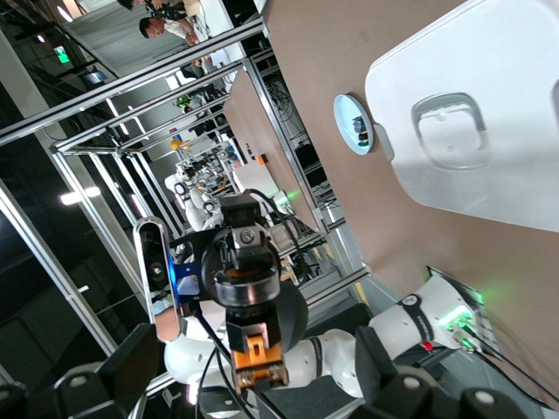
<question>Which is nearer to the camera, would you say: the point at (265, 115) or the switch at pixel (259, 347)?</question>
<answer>switch at pixel (259, 347)</answer>
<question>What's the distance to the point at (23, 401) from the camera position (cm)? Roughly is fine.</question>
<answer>10</answer>
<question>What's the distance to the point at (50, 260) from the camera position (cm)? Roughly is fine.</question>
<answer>128</answer>
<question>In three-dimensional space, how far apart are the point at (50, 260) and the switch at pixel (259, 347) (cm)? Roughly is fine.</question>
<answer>139</answer>
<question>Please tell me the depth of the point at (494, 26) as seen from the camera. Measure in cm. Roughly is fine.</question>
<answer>29</answer>
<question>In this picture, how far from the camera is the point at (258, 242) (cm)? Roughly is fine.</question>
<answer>21</answer>
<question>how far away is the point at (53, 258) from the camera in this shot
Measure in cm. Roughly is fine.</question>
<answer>130</answer>
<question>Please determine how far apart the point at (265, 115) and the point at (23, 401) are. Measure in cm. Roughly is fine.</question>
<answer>224</answer>
